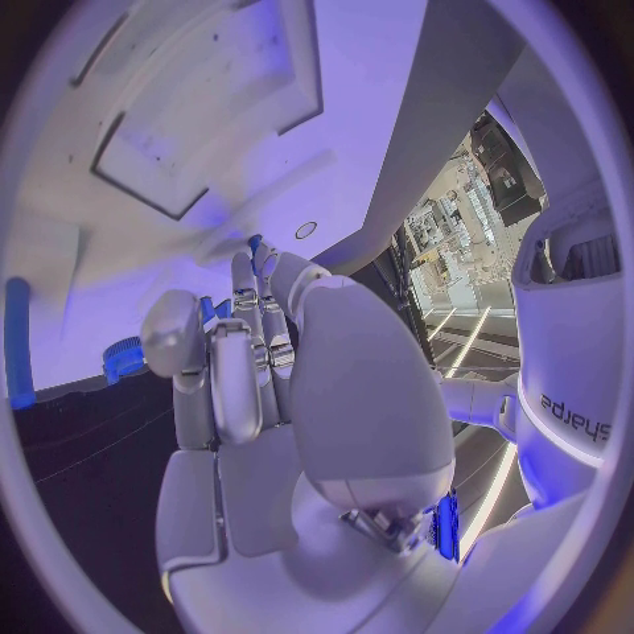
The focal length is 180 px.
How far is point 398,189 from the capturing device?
7.65 inches

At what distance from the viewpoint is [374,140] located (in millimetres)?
99

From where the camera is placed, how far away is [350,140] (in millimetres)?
91

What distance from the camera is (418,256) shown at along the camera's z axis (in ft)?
9.35

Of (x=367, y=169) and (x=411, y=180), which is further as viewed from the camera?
(x=411, y=180)

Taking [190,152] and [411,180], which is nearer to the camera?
[190,152]

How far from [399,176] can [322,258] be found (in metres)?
0.16

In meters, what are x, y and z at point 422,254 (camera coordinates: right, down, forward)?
(1.996, -0.900, 2.780)

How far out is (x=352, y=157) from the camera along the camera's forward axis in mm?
107

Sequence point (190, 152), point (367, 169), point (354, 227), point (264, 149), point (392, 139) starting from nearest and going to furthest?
point (190, 152) → point (264, 149) → point (392, 139) → point (367, 169) → point (354, 227)

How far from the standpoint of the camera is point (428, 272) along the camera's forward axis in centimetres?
302.8

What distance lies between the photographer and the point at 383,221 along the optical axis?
0.947 ft

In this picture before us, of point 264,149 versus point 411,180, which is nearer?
point 264,149

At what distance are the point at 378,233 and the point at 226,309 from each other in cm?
31.3

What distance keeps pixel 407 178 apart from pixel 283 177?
0.573ft

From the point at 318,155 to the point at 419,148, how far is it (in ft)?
0.40

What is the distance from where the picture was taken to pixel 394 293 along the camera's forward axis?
2.237 ft

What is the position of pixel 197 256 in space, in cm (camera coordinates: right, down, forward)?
(-8.1, -3.4, 11.0)

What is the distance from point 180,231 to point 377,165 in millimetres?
156

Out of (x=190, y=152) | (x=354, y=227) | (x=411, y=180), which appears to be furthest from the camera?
(x=354, y=227)

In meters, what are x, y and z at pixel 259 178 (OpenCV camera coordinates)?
(-0.028, -0.060, 0.084)

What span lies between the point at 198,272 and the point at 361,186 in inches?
6.20

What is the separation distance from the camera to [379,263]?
699 millimetres
